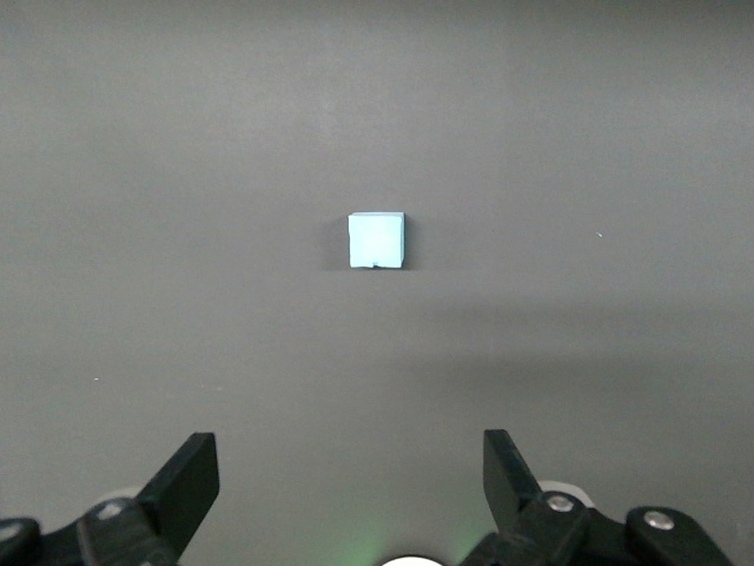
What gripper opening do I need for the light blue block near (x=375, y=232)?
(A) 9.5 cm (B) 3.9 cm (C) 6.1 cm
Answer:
(C)
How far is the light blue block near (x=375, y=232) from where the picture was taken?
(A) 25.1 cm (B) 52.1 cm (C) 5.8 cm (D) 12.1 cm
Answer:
(B)
